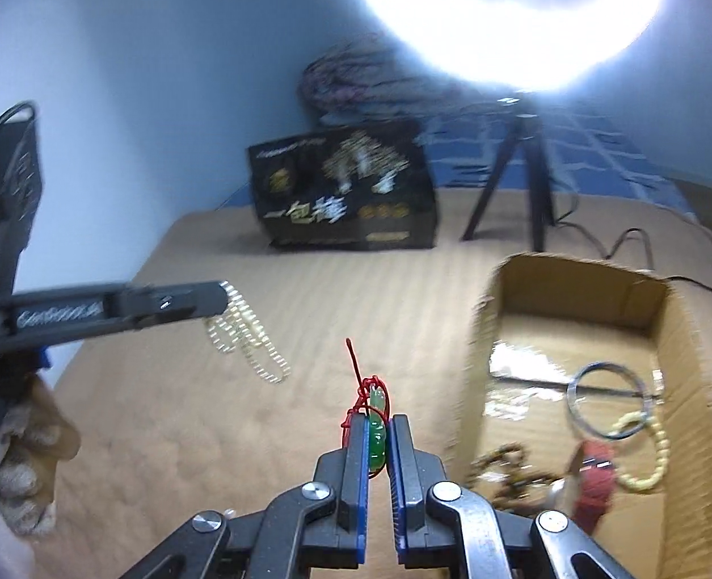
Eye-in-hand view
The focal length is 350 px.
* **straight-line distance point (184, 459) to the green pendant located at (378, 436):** 25 centimetres
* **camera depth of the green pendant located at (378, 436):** 11 centimetres
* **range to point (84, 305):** 9 centimetres
